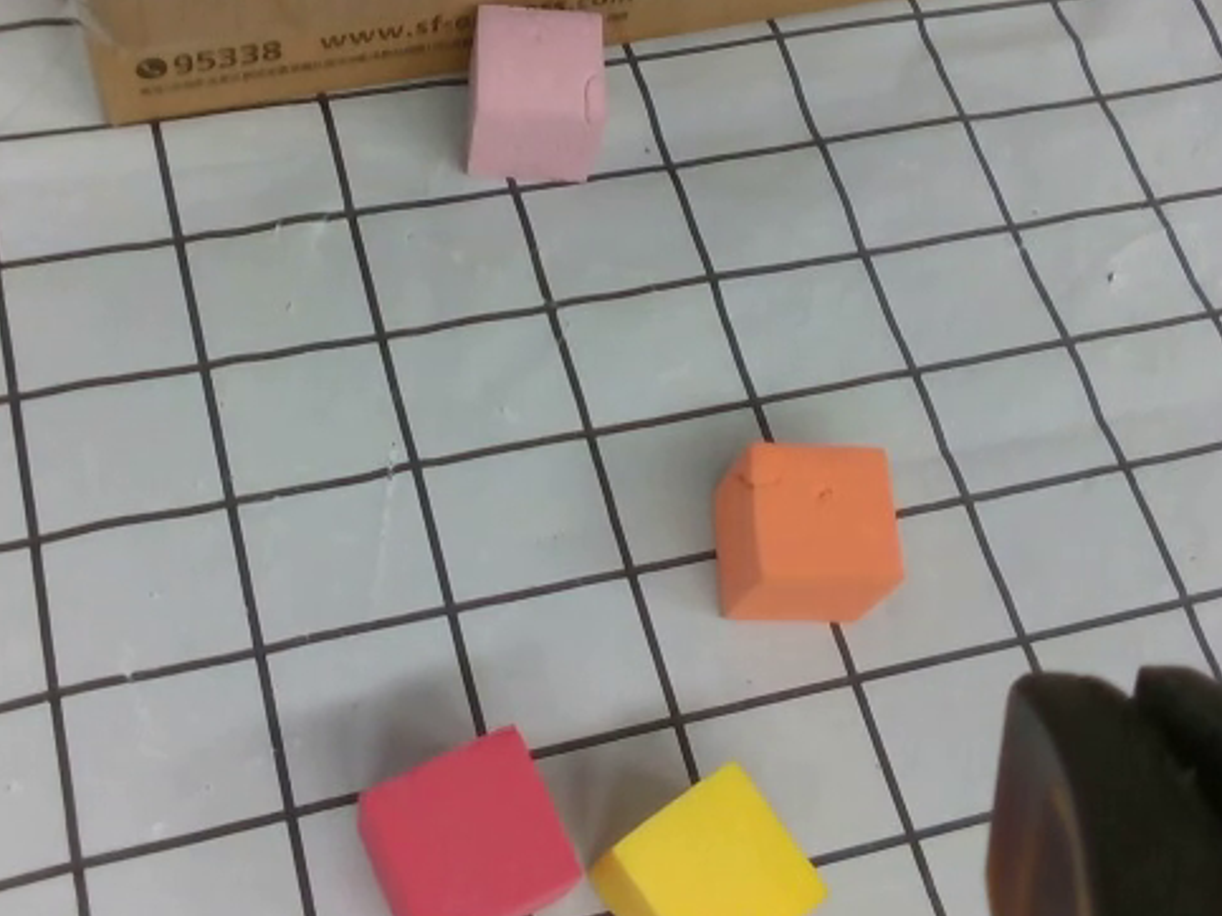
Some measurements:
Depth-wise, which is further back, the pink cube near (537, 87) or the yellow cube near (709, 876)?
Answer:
pink cube
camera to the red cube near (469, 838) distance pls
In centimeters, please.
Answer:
33.1
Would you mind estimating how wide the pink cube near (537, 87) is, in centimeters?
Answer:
3.8
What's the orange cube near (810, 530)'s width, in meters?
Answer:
0.048
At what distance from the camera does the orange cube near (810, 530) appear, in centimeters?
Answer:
36.9
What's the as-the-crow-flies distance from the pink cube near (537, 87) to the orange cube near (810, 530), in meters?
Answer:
0.145
